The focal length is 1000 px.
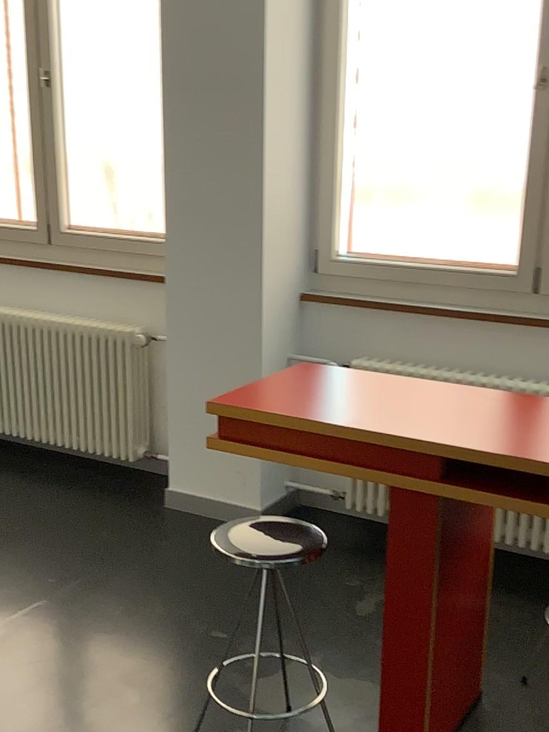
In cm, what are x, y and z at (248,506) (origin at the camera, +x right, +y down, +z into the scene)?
(-10, 56, 393)

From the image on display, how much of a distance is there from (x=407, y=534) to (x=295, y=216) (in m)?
1.79

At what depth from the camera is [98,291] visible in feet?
14.8

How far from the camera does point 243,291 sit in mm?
3714

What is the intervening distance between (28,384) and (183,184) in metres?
1.37

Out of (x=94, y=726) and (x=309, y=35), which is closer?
(x=94, y=726)

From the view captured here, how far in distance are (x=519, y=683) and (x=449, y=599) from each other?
0.63m

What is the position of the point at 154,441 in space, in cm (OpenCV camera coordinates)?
(-51, 32, 429)

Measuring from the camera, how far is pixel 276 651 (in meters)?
3.02

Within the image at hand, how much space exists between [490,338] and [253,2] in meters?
1.43

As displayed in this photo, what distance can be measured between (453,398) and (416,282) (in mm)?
1361

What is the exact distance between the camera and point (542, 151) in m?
3.40

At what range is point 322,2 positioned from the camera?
3.76m

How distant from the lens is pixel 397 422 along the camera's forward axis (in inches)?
91.2

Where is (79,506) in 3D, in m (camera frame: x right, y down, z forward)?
(-0.81, 0.59, 4.15)

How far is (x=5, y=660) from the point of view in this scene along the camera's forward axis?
2916mm

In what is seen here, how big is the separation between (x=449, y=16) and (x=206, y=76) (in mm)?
893

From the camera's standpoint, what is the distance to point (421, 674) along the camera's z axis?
2.38 metres

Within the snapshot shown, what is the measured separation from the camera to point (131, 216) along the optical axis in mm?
4540
